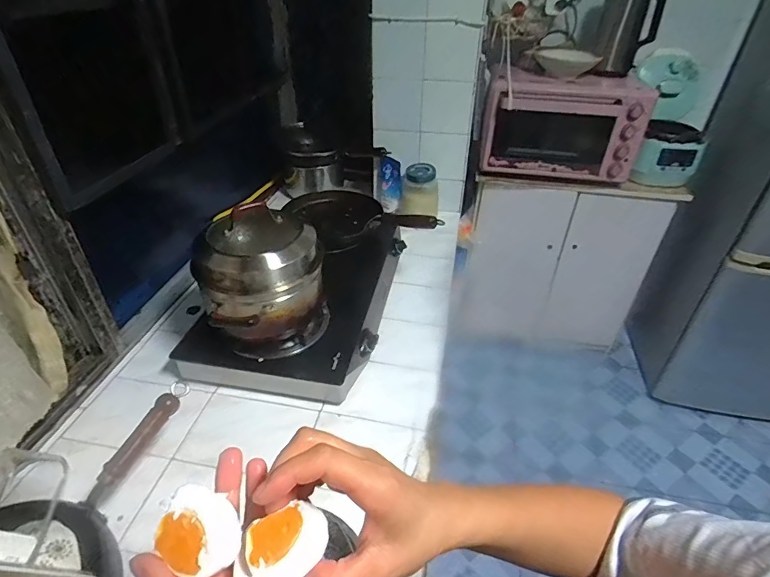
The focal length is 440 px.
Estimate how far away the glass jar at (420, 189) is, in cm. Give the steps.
Edges: (419, 162), (418, 214)
Actual span: about 16.4 cm
Span in the image = sqrt((419 - 418)^2 + (214 - 162)^2) = 52 px
Distance = focal length * actual span / span in the image = 440 * 16.4 / 52 = 138.8 cm
